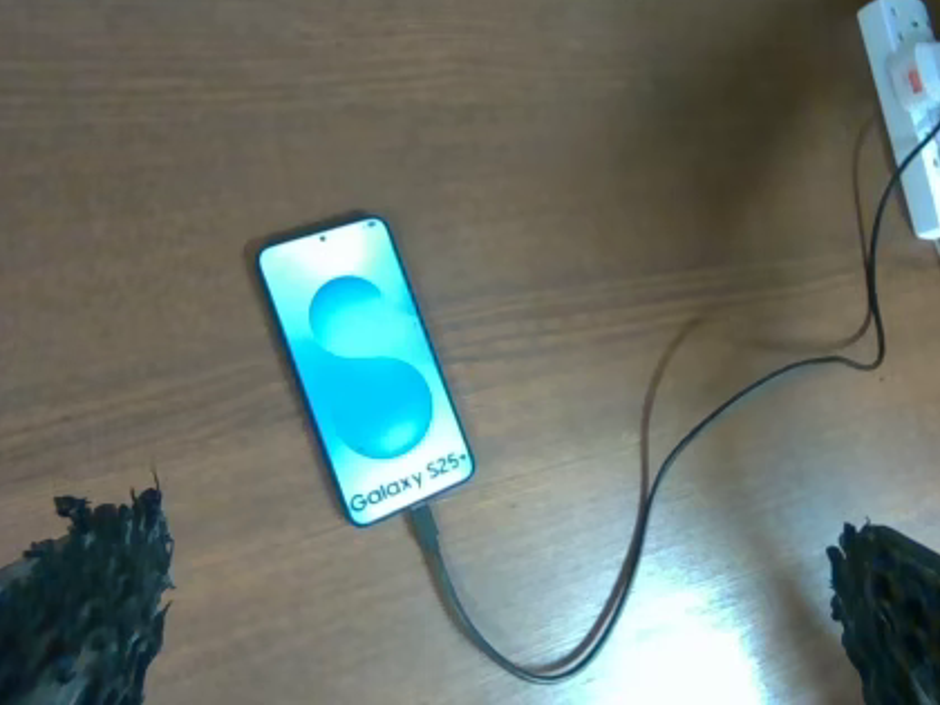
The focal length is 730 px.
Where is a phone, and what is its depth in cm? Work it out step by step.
Pixel: (332, 271)
Opposite edges: (316, 231), (415, 502)
Apparent size = sqrt((415 - 316)**2 + (502 - 231)**2) = 289 px
Actual size ~ 15.8 cm
Distance = focal length * actual size / apparent size = 730 * 15.8 / 289 = 39.9 cm
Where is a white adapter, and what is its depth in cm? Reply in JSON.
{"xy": [925, 79], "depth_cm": 56.1}
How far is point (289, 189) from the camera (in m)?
0.405
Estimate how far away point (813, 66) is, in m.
0.592
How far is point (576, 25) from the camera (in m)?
0.504
